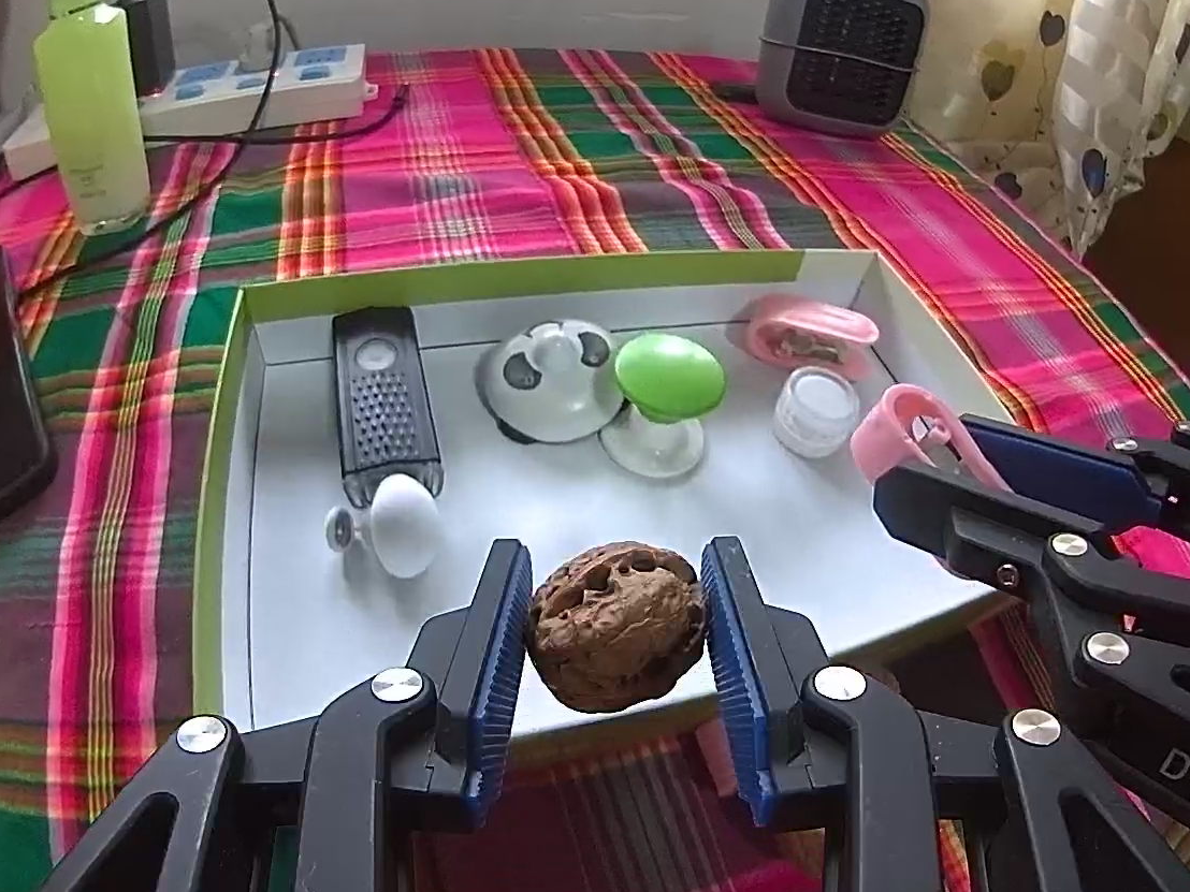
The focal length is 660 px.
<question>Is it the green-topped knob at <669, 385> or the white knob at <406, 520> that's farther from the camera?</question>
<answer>The green-topped knob</answer>
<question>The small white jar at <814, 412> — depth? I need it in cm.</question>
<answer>20.8 cm</answer>
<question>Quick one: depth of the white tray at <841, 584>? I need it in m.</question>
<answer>0.184 m</answer>
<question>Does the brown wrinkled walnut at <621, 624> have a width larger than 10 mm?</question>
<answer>Yes</answer>
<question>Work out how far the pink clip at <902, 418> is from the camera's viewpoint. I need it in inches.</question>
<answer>5.6 in</answer>
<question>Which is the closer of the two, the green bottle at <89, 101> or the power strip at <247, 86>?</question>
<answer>The green bottle</answer>
